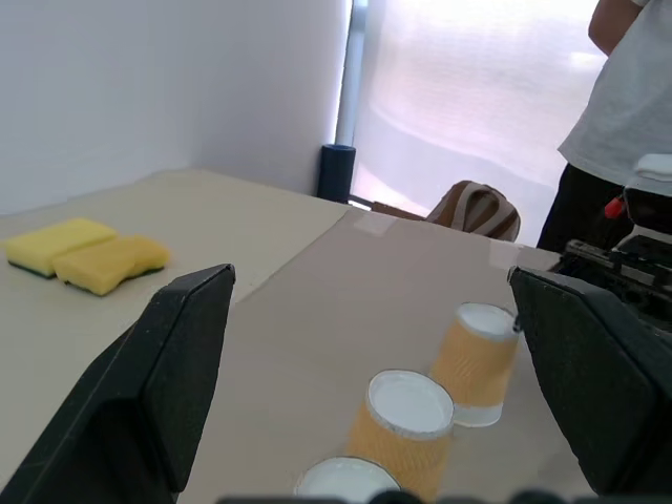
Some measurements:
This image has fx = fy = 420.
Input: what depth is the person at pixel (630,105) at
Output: Approximately 0.824 metres.
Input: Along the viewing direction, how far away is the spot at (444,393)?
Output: Approximately 0.252 metres.
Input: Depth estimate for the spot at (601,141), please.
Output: Approximately 0.847 metres.
